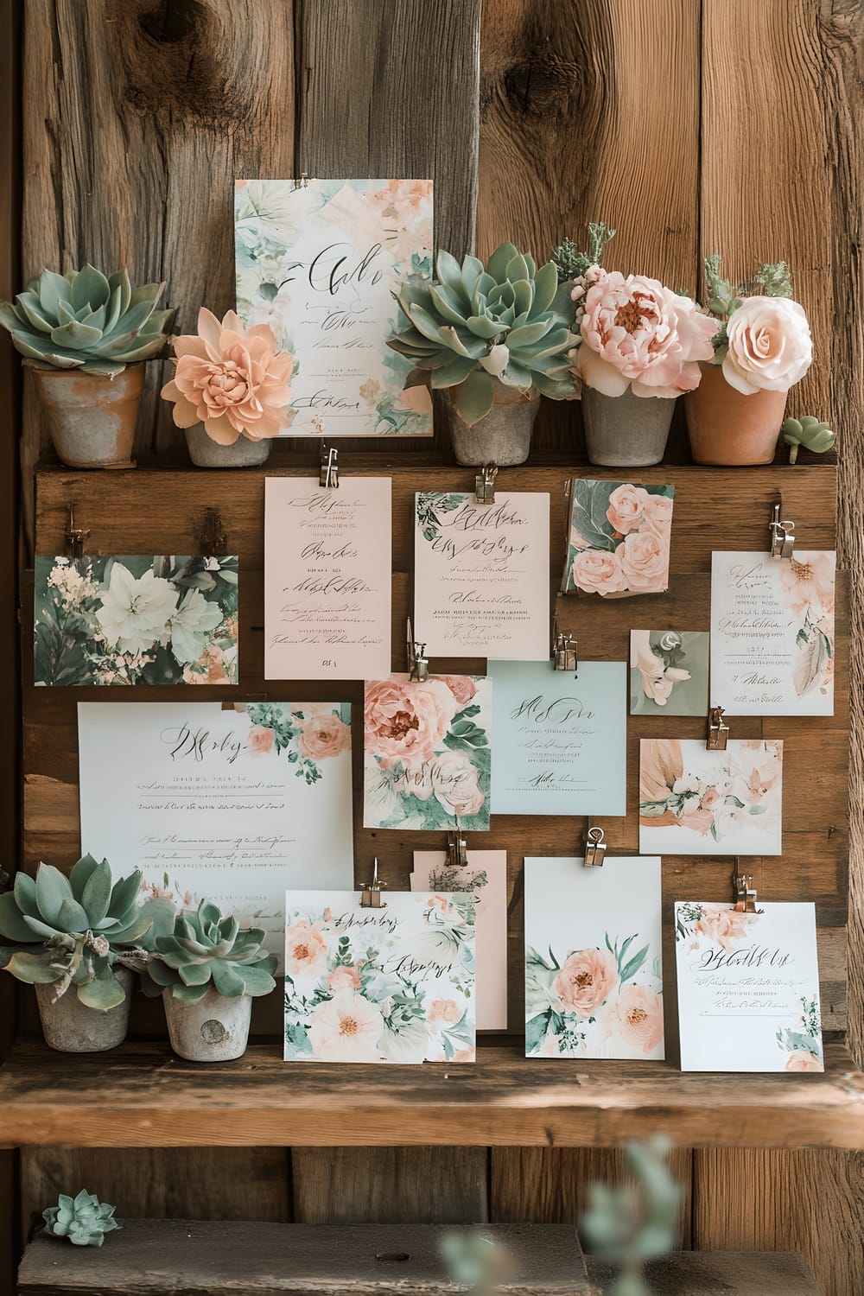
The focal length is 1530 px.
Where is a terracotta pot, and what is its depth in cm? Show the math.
Pixel: (91, 414)
Edge pixels: (23, 360), (134, 464)
Apparent span = sqrt((134 - 23)^2 + (464 - 360)^2) = 152 px
Actual span: about 11.2 cm
Depth = focal length * actual span / apparent span = 1530 * 11.2 / 152 = 112.7 cm
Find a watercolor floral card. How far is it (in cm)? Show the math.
Pixel: (135, 619)
Edge pixels: (34, 619), (236, 619)
Apparent span = 236 - 34 = 202 px
Actual span: about 15.1 cm
Depth = focal length * actual span / apparent span = 1530 * 15.1 / 202 = 114.4 cm
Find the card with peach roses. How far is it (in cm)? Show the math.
Pixel: (592, 958)
Edge pixels: (592, 870), (594, 1057)
Apparent span = sqrt((594 - 592)^2 + (1057 - 870)^2) = 187 px
Actual span: about 14.1 cm
Depth = focal length * actual span / apparent span = 1530 * 14.1 / 187 = 115.4 cm
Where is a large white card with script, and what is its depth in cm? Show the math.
Pixel: (220, 798)
Edge pixels: (80, 770), (350, 824)
Apparent span = sqrt((350 - 80)^2 + (824 - 770)^2) = 275 px
Actual span: about 21.1 cm
Depth = focal length * actual span / apparent span = 1530 * 21.1 / 275 = 117.4 cm
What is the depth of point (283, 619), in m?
1.15
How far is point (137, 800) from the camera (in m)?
1.17
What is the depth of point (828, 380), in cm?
118.0
